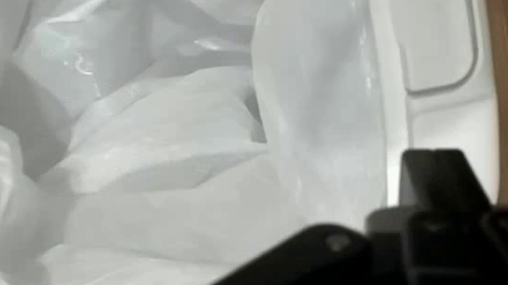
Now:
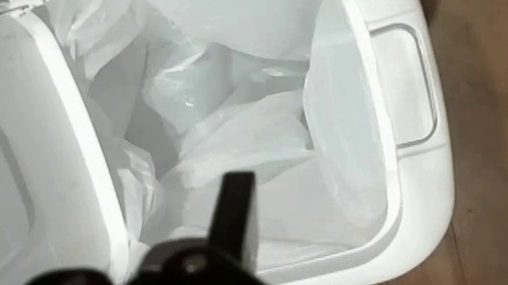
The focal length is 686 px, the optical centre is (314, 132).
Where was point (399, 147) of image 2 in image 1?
[413, 96]
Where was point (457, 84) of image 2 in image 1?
hidden
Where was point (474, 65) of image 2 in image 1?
hidden
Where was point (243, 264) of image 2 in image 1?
on the gripper
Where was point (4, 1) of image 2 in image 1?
out of view
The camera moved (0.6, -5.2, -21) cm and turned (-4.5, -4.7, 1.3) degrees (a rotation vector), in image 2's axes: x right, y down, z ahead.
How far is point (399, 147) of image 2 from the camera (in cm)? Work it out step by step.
Same point in image 1: (413, 96)
Lens distortion: small
With the camera's turn undone = (413, 96) rotated by (4.5, 4.7, -1.3) degrees = (471, 38)
Parallax in y = 38 - 147 = -109 px
Pixels from centre = 38 - 132 = -94 px
Depth = (focal length * move down - pixels from centre * move ahead) / parallax = (686 * (-5.2) - (-94) * (-21)) / (-109) = (-3567.2 - 1974) / (-109) = -5541.2 / (-109) = 50.8 cm
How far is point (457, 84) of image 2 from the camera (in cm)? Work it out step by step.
Same point in image 1: hidden, so can't triangulate
Depth ≈ 109.8 cm
